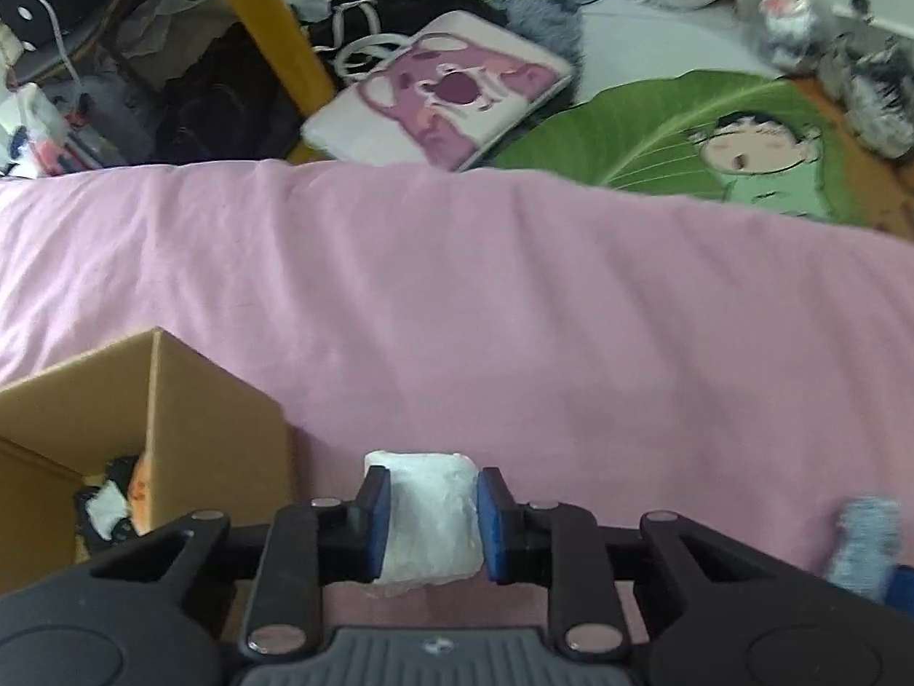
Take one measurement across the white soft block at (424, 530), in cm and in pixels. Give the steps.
Real span: about 3.5 cm
Edges: (420, 453), (427, 583)
Span in the image = sqrt((427 - 420)^2 + (583 - 453)^2) = 130 px
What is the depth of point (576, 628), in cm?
6.2
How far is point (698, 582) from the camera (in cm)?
7.1
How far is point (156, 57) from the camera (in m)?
1.021
